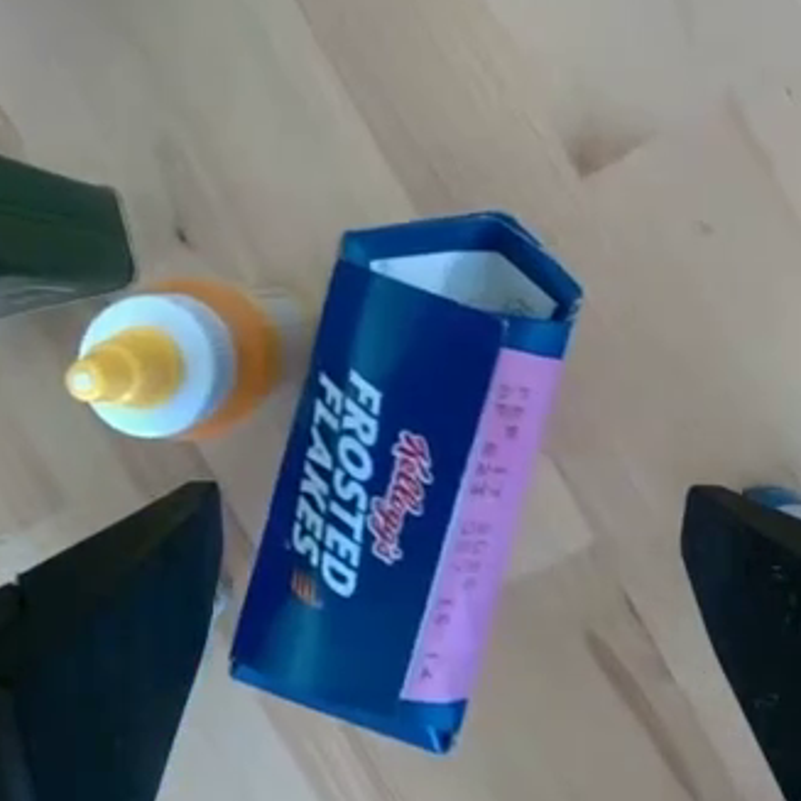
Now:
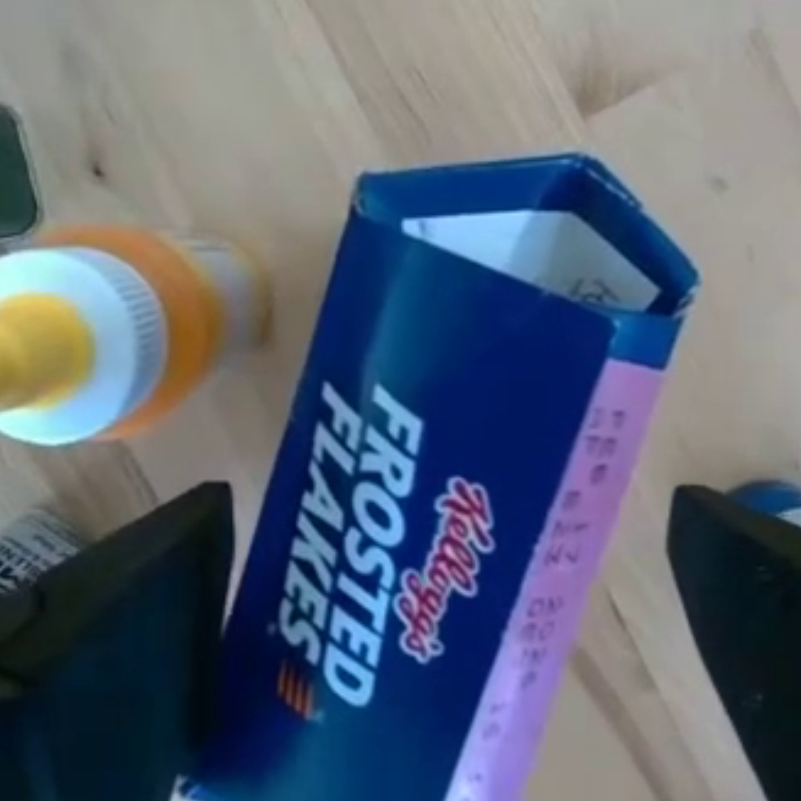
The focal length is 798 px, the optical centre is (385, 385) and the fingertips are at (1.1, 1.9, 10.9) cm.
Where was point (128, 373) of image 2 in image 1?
[207, 384]
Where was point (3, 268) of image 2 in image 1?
[119, 309]
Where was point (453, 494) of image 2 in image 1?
[403, 443]
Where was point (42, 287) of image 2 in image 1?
[147, 321]
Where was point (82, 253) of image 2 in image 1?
[173, 298]
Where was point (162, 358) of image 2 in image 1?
[232, 375]
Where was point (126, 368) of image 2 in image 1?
[205, 380]
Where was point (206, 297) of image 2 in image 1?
[267, 333]
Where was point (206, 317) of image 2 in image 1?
[267, 348]
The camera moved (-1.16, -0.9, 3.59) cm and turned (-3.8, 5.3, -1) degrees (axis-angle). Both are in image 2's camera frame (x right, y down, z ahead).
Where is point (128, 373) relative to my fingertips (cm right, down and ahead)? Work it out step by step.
Same point in image 1: (207, 384)
Lens distortion: small
With the camera's turn undone = (207, 384) rotated by (3.8, -5.3, 1) degrees = (128, 326)
Disparity in y = 326 - 373 = -47 px
Pixels from centre = 326 - 385 = -59 px
Depth = (focal length * move down - pixels from centre * move ahead) / disparity = (798 * (-0.9) - (-59) * 3.59) / (-47) = (-718.2 - (-211.81)) / (-47) = -506.39 / (-47) = 10.8 cm
Right of the camera = (x - centre x) * depth / focal length = (128 - 385) * 10.8 / 798 = -3.5 cm
Down from the camera = (y - centre y) * depth / focal length = (373 - 385) * 10.8 / 798 = -0.2 cm
Offset = (right, down, depth) - fingertips = (-3.5, -0.2, 10.8) - (1.1, 1.9, 10.9) = (-4.6, -2.1, -0.1) cm
Between the fingers? no
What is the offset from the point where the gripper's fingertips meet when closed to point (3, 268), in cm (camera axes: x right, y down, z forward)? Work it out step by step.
Same point in image 1: (119, 309)
Lens distortion: small
With the camera's turn undone = (119, 309) rotated by (3.8, -5.3, 1) degrees = (33, 246)
Disparity in x = 33 - 3 = 30 px
Pixels from centre = 33 - 385 = -352 px
Depth = (focal length * move right - pixels from centre * move ahead) / disparity = (798 * (-1.16) - (-352) * 3.59) / 30 = (-925.68 - (-1263.68)) / 30 = 338 / 30 = 11.3 cm
Right of the camera = (x - centre x) * depth / focal length = (3 - 385) * 11.3 / 798 = -5.4 cm
Down from the camera = (y - centre y) * depth / focal length = (268 - 385) * 11.3 / 798 = -1.7 cm
Offset = (right, down, depth) - fingertips = (-5.4, -1.7, 11.3) - (1.1, 1.9, 10.9) = (-6.5, -3.6, 0.4) cm
Between the fingers? no
